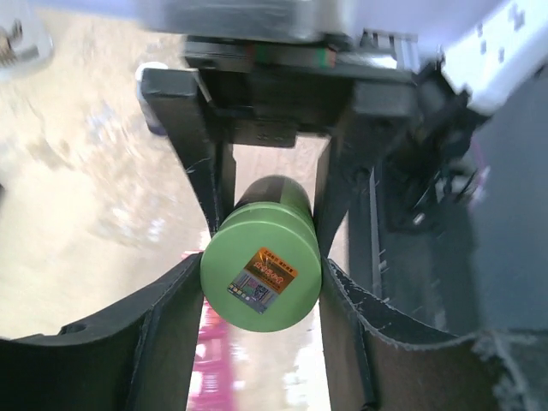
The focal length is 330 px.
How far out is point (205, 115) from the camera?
13.4cm

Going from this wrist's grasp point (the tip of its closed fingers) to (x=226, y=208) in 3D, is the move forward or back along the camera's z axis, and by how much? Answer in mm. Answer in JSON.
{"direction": "forward", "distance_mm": 32}

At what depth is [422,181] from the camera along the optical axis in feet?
1.41

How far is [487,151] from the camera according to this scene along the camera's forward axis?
19.14 inches

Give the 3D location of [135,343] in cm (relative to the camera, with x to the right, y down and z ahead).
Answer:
(-3.1, 2.9, 7.2)

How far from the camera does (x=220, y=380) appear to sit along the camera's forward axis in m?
0.30

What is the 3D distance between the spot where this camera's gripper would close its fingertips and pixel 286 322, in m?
0.03

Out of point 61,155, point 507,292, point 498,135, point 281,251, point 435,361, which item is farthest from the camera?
point 498,135

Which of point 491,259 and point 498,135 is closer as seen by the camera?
point 491,259

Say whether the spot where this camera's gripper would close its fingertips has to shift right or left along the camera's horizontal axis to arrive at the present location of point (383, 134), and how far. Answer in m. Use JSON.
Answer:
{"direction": "right", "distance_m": 0.048}

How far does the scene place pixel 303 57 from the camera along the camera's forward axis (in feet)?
0.39

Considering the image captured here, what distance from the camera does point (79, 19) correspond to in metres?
0.55

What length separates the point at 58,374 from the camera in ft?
0.16

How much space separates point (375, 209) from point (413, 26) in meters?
0.37

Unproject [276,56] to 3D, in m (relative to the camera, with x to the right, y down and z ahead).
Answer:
(-0.001, -0.054, 0.118)

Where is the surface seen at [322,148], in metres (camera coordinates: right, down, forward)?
(0.060, -0.084, 0.469)

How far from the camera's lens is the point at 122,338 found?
0.216ft

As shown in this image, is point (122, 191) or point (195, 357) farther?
point (122, 191)

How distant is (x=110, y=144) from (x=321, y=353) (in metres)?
0.37

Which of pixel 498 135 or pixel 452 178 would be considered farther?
pixel 498 135

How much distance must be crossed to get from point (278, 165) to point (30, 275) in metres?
0.31

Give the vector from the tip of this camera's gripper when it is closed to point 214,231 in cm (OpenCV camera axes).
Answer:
(-2.7, -1.2, 3.1)

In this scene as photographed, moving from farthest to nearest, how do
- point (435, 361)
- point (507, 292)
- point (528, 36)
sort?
point (507, 292)
point (528, 36)
point (435, 361)

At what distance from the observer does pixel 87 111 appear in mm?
458

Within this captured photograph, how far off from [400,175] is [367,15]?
0.32 m

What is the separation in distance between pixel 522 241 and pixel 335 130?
394 mm

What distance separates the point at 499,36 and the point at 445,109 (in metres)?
0.07
